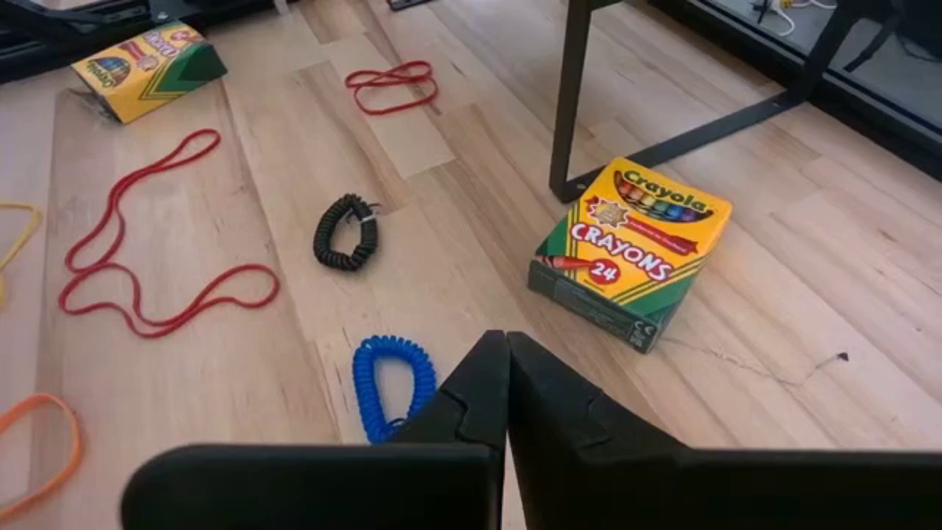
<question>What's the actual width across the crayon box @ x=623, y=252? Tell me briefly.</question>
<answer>The estimated width of the crayon box @ x=623, y=252 is 2.9 inches.</answer>
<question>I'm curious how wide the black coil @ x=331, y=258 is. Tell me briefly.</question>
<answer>The physical width of the black coil @ x=331, y=258 comes out to 1.5 inches.</answer>
